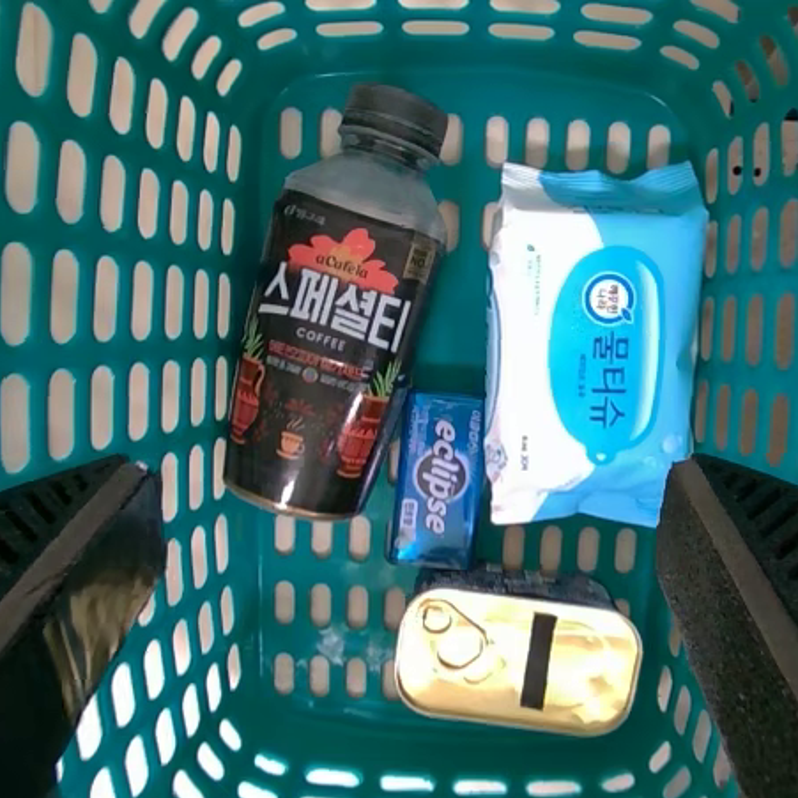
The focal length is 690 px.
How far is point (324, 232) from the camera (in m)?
0.24
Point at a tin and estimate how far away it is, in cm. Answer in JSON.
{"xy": [494, 664], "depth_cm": 28.5}
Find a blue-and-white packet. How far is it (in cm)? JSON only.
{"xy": [600, 354], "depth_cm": 26.6}
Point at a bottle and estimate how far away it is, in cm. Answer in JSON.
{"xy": [322, 361], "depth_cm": 25.1}
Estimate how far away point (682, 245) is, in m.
0.26
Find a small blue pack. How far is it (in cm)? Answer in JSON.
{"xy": [436, 487], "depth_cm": 30.1}
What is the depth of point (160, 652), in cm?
25.5
